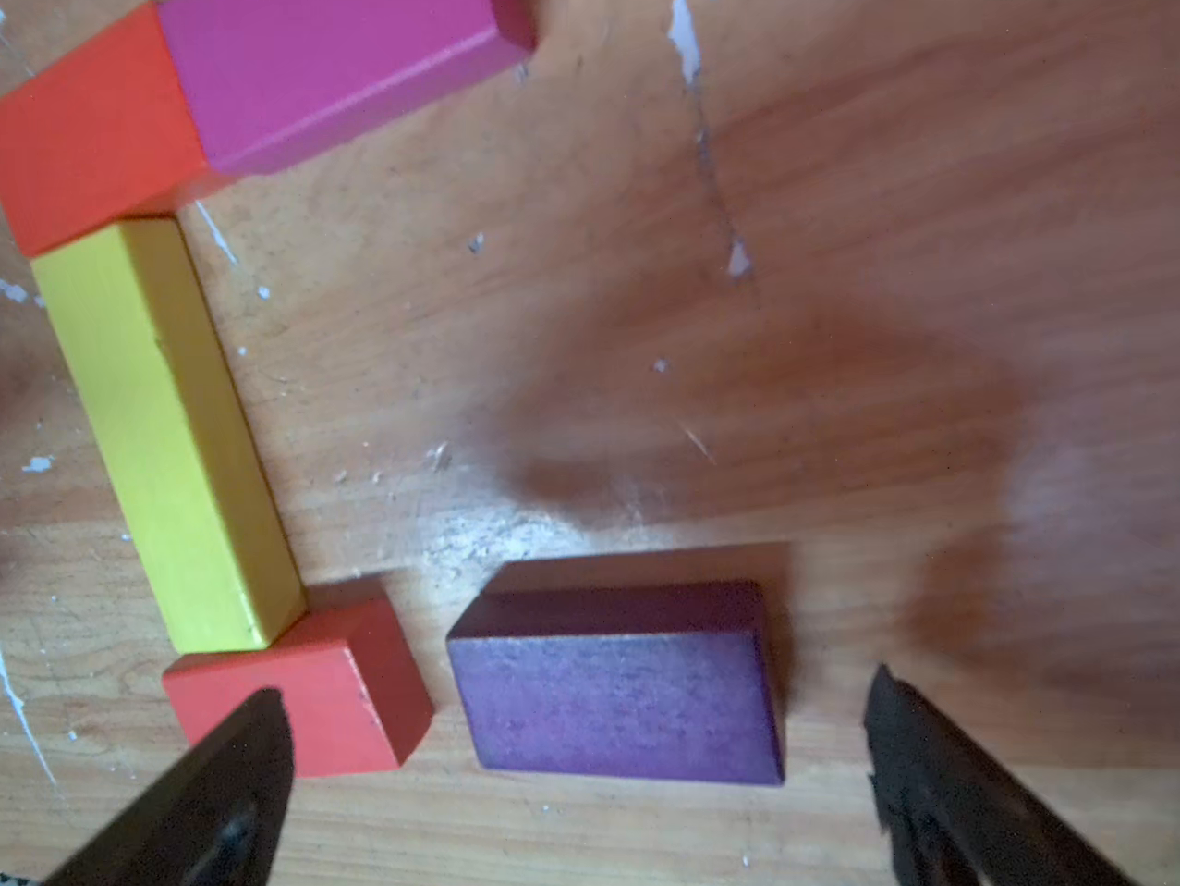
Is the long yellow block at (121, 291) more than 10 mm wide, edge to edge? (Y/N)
Y
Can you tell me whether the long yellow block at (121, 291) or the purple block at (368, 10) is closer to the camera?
Between the long yellow block at (121, 291) and the purple block at (368, 10), the one closer to the camera is the purple block.
